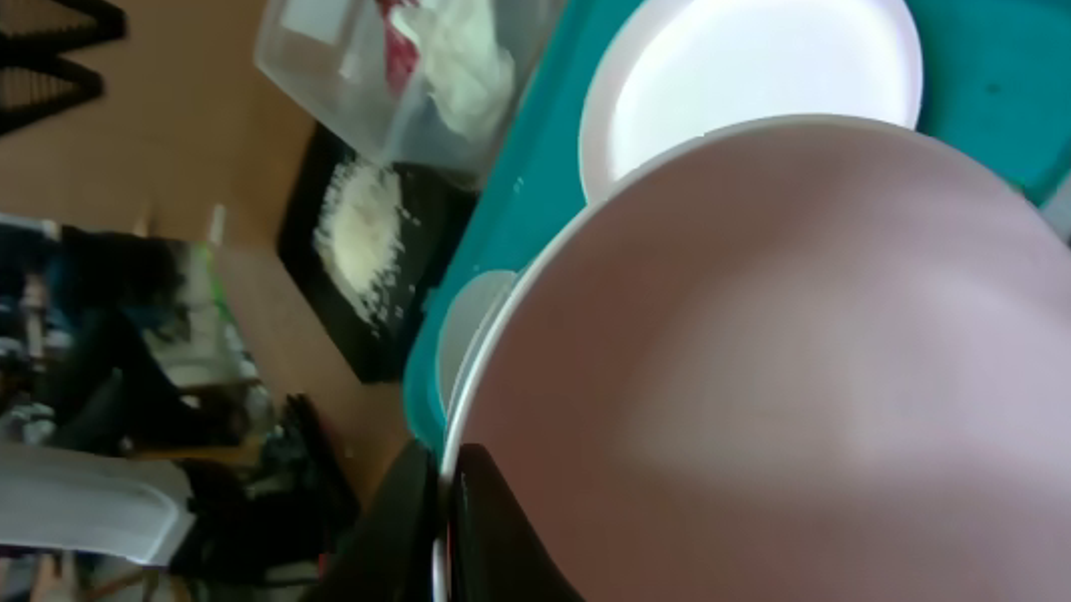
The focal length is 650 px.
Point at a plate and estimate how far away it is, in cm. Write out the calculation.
Pixel: (771, 33)
Edge pixels: (591, 90), (909, 16)
Span in pixels = sqrt((909 - 591)^2 + (90 - 16)^2) = 326 px
True span: about 16.9 cm
Distance = focal length * true span / span in pixels = 650 * 16.9 / 326 = 33.7 cm
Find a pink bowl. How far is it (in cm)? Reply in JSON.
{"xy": [775, 392], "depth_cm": 14.4}
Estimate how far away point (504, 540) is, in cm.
6.4
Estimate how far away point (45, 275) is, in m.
3.168
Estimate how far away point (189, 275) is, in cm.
322.8
